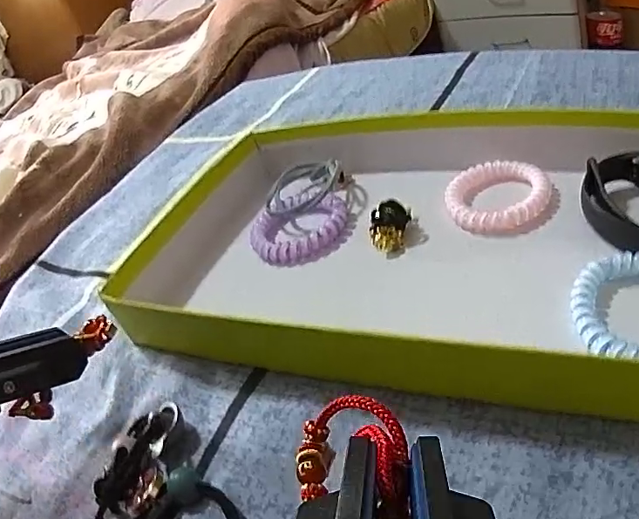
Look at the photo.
Question: In three-dimensional space, how far apart are the point at (x=476, y=13) and the point at (x=597, y=486) (cm)?
Answer: 137

Question: Of the point at (x=476, y=13) and the point at (x=112, y=117), which is a longer way from the camera?
Answer: point at (x=476, y=13)

Question: What's the z-distance of the point at (x=417, y=119) from the camera (cm)?
Answer: 28

